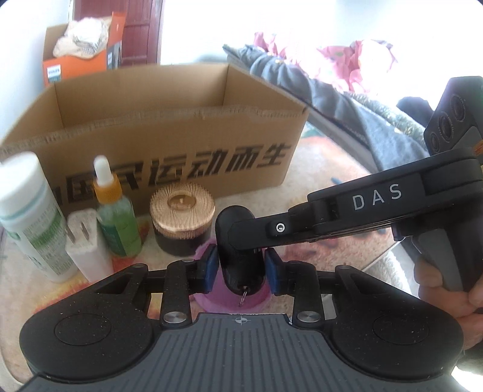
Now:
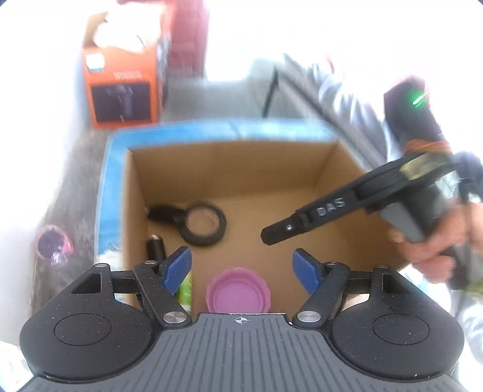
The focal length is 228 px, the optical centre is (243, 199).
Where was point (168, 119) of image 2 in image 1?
hidden
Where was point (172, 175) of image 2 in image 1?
[84, 108]
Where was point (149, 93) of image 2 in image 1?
hidden
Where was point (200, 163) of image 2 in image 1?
[104, 95]
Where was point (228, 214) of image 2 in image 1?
hidden
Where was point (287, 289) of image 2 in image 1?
hidden
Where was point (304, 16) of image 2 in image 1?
[248, 13]
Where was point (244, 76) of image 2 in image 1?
hidden
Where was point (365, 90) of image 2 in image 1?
[296, 58]
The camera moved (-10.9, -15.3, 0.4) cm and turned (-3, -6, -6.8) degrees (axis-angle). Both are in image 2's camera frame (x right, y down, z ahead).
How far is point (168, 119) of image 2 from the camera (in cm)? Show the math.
Same point in image 1: hidden, so can't triangulate
Depth by eye ≈ 126.1 cm
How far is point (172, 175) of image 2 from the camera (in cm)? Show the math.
Same point in image 1: (84, 108)
Lens distortion: too large to triangulate
Depth by eye ≈ 28.0 cm
